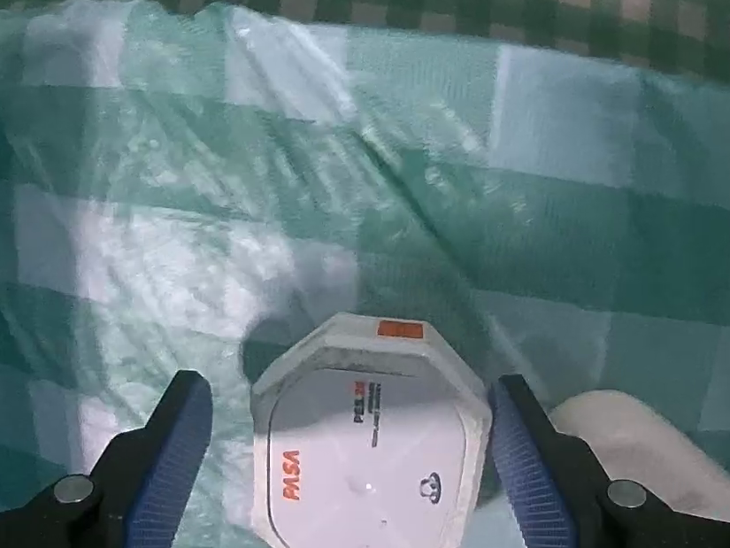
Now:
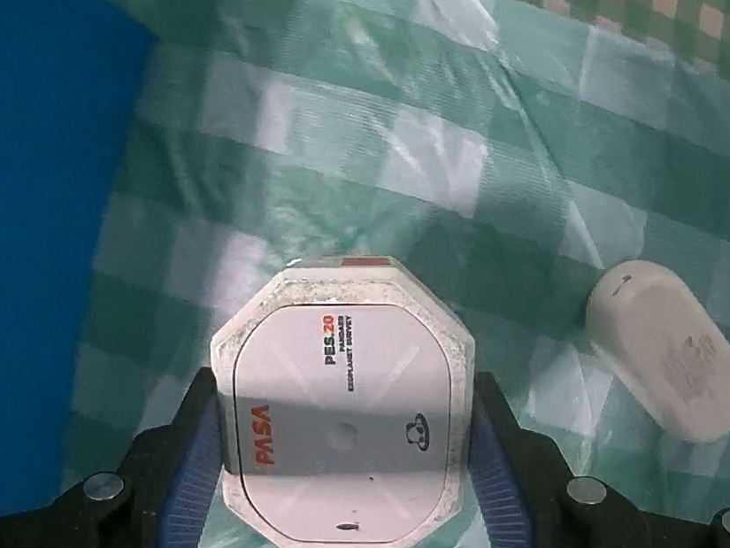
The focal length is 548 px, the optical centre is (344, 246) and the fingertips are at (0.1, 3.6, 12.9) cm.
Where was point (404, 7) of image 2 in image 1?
[215, 79]
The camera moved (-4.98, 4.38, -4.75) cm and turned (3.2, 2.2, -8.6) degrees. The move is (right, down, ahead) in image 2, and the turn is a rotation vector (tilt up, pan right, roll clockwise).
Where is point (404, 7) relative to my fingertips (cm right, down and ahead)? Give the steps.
Same point in image 1: (215, 79)
Lens distortion: large, but it mostly cancels out here
Corrected for the turn = (215, 79) rotated by (-3.2, -2.2, 8.6) degrees = (219, 92)
Shift in x = 219 - 404 = -185 px
Pixels from centre = 219 - 344 = -125 px
Depth = (focal length × move right - pixels from centre × move ahead) / shift = (548 × (-4.98) - (-125) × (-4.75)) / (-185) = (-2729.04 - 593.75) / (-185) = -3322.79 / (-185) = 18.0 cm
Right of the camera ≈ 2.1 cm
Down from the camera ≈ -8.4 cm
From the fingertips = (right, down, depth) - fingertips = (2.1, -8.4, 18.0) - (0.1, 3.6, 12.9) = (2.0, -12.0, 5.1) cm
If I closed now, would that point be between the fingertips? no
